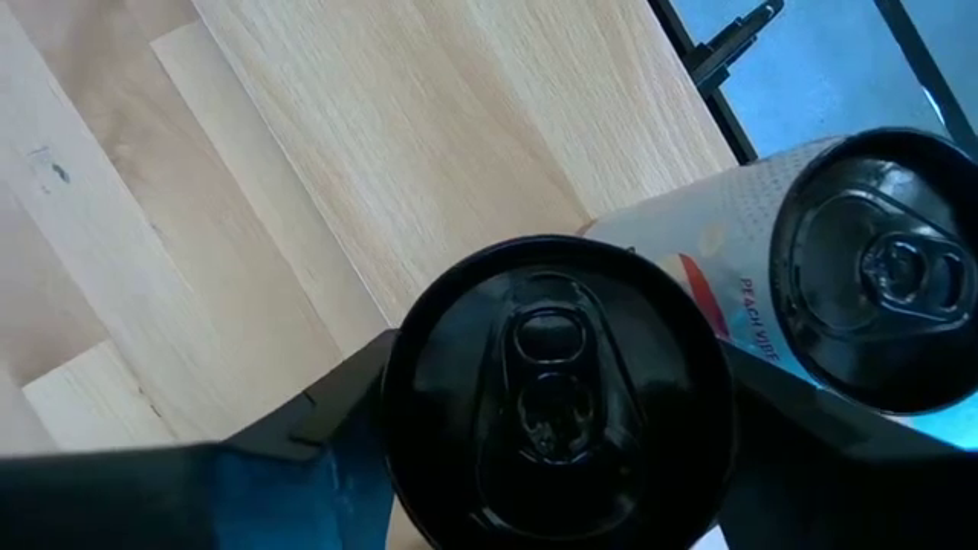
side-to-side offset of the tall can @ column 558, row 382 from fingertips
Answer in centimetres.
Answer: 0.1 cm to the right
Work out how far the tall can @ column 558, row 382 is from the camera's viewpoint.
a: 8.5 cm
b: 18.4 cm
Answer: a
